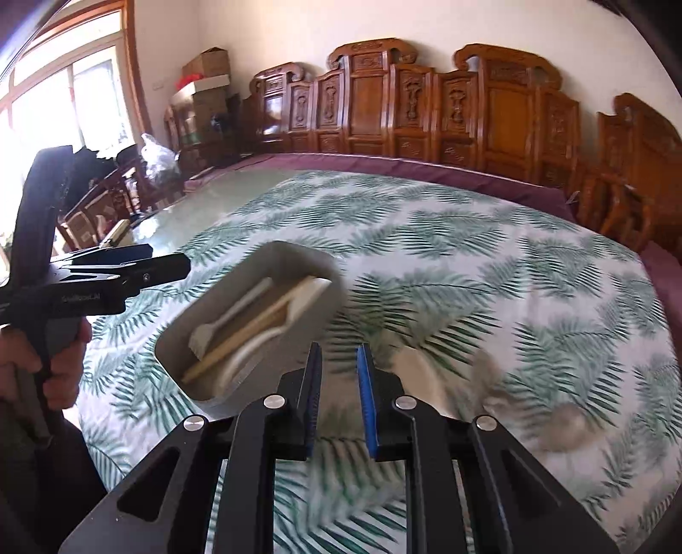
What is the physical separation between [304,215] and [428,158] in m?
0.893

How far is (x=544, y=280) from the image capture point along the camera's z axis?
294 millimetres

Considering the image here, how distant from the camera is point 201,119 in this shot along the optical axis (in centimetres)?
141.2

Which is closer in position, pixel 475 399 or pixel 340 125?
pixel 475 399

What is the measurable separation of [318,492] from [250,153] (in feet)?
6.617

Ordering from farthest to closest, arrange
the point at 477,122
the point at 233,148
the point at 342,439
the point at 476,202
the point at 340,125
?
the point at 233,148, the point at 340,125, the point at 477,122, the point at 476,202, the point at 342,439

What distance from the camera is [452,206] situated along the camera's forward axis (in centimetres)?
47.2

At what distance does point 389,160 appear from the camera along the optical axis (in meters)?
1.095

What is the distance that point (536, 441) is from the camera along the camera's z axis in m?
0.152

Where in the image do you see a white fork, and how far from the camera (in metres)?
(230,315), 0.301 metres

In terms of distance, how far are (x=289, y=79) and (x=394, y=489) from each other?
6.149 ft

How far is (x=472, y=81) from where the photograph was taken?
78.2 centimetres

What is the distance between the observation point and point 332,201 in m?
0.536

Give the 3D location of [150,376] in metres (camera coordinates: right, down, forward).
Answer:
(-0.232, 0.108, 0.248)

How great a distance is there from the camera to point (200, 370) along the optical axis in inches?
9.82

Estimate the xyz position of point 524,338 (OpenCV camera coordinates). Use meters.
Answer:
(0.206, 0.056, 0.235)

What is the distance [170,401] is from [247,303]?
15.7 cm

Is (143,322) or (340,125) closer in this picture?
(143,322)
